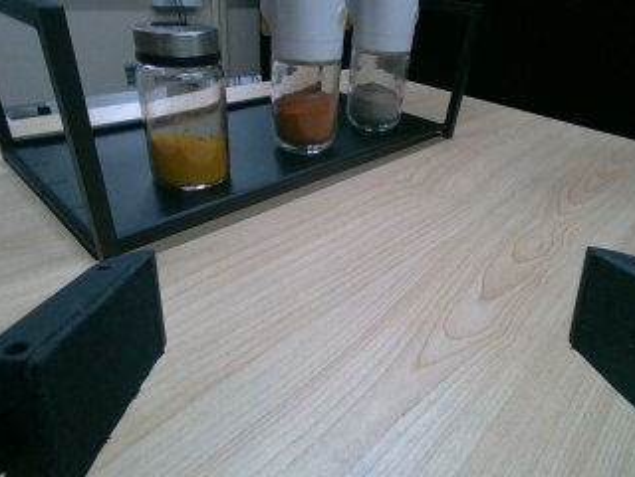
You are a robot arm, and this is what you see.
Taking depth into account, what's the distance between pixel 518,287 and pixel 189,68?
roughly 10.1 in
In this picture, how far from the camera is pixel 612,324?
I'd say 3.4 in.
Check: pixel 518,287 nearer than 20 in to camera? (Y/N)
Y
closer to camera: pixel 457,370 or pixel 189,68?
Pixel 457,370 sits closer.
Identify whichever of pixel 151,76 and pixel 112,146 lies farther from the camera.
Pixel 112,146 is further away.
